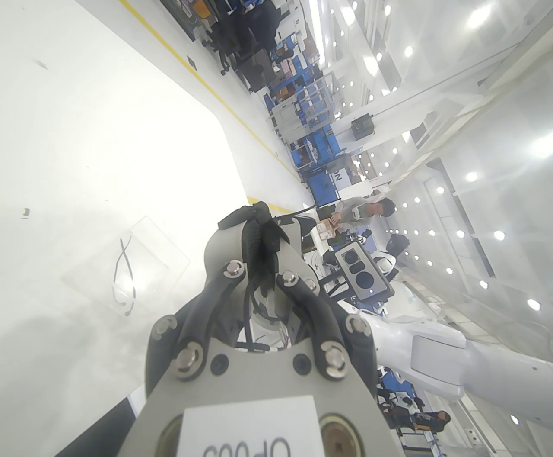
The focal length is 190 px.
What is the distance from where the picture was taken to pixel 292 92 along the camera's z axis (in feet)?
16.06

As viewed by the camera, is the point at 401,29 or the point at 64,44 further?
the point at 401,29

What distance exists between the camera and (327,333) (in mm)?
67

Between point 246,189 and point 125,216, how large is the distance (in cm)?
203.6

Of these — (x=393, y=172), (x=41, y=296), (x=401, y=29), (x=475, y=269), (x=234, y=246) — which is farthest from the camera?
(x=393, y=172)

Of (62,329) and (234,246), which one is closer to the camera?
(234,246)

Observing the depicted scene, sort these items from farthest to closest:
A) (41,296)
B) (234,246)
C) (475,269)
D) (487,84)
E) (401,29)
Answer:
(475,269)
(401,29)
(487,84)
(41,296)
(234,246)

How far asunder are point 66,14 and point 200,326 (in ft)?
1.67

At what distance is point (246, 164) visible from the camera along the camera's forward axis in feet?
8.30

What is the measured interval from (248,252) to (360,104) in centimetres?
697.3

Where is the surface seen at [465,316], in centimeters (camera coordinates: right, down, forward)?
(513.5, 230.1, 496.6)

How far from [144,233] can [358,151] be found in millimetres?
6281

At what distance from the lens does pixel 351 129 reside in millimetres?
5171

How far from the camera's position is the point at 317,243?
187.5 centimetres

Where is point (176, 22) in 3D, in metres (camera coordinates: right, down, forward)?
(-1.020, -2.336, 2.205)

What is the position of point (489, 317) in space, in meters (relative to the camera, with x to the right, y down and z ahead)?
(5.177, 2.085, 4.453)

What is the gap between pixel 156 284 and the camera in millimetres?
281

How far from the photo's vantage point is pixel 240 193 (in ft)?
2.08

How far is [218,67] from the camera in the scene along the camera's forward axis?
289.5 cm

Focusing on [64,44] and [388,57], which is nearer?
[64,44]

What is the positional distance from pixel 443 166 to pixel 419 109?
5.394ft

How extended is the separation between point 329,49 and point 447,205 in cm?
519.3

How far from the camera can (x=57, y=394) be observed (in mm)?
168
